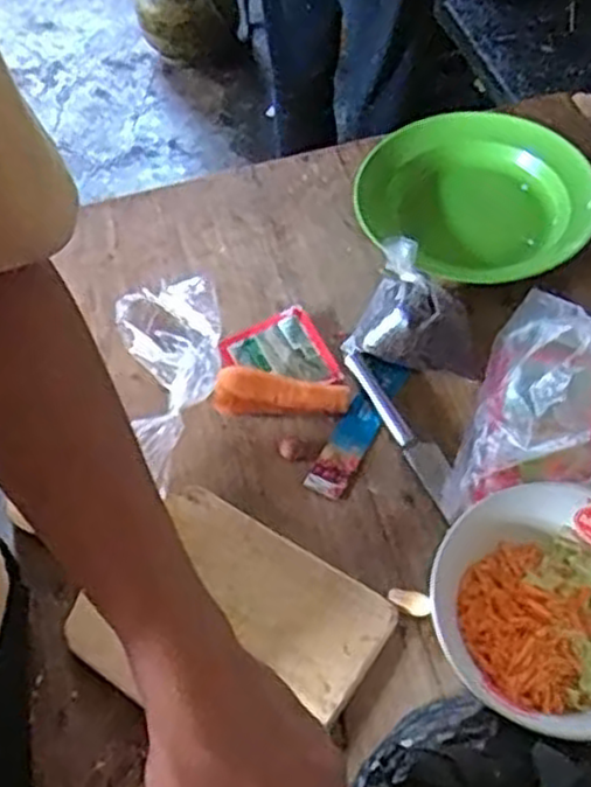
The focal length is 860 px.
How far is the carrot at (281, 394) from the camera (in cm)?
66.7
